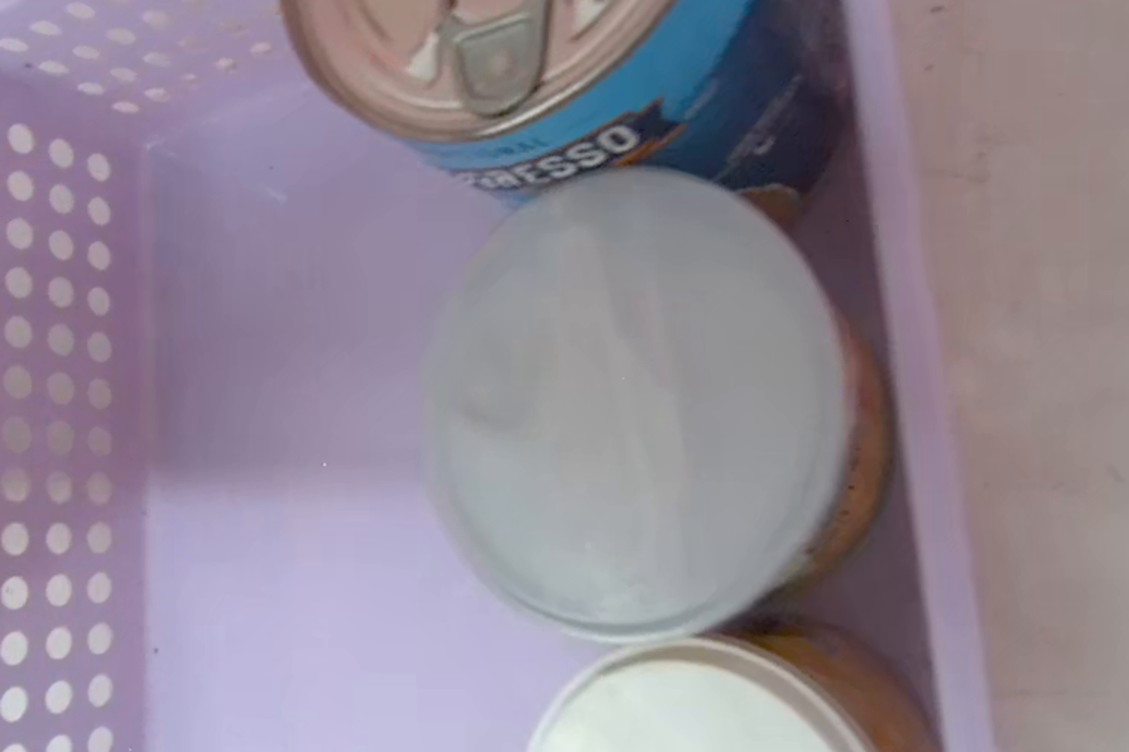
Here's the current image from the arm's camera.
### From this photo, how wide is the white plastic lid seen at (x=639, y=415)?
7.6 centimetres.

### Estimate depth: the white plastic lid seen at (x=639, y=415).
17.1 centimetres.

